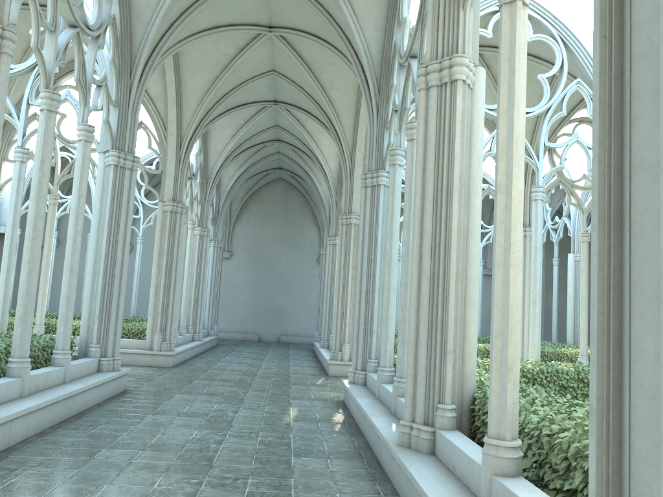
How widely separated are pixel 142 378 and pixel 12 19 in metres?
7.44

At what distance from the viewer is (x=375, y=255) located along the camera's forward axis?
991 centimetres

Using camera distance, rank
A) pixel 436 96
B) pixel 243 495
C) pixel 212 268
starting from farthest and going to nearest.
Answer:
pixel 212 268, pixel 436 96, pixel 243 495

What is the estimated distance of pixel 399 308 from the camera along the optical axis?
7.18 meters

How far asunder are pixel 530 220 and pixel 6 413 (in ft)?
42.3

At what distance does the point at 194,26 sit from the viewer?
36.4ft

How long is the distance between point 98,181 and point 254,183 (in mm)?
16667

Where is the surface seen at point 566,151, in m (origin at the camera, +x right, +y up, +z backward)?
(4.33, 1.80, -10.60)

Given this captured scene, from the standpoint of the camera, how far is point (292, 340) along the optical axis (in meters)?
26.8

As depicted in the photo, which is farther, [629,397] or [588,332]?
[588,332]

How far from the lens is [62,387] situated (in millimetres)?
7566

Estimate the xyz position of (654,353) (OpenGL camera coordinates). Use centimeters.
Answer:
(105, -34, -187)

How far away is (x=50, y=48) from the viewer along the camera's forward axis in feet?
23.6

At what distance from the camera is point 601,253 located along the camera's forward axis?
6.92 ft

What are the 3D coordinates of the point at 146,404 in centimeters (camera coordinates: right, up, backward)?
(-280, -237, -869)

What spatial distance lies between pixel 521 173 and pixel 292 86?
39.6 ft

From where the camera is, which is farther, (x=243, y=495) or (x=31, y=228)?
(x=31, y=228)

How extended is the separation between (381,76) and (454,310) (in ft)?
20.2

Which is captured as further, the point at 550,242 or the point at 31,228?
the point at 550,242

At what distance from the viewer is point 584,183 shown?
1966cm

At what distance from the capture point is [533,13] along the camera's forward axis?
35.3ft

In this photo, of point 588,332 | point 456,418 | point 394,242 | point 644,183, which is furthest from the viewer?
point 588,332

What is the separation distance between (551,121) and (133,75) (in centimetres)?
758
